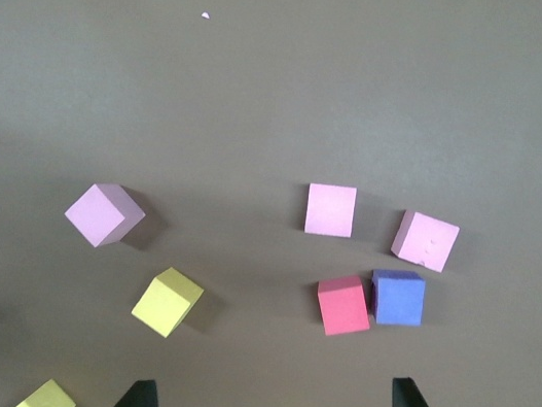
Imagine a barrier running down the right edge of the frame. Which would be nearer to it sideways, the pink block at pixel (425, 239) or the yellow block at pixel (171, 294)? The pink block
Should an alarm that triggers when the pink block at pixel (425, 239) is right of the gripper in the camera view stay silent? No
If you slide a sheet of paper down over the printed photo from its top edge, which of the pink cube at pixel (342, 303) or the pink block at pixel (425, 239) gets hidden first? The pink block
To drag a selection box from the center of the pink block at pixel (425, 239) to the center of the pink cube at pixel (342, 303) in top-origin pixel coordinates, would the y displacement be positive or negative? Positive
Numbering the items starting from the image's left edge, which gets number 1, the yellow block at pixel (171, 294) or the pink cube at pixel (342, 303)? The yellow block
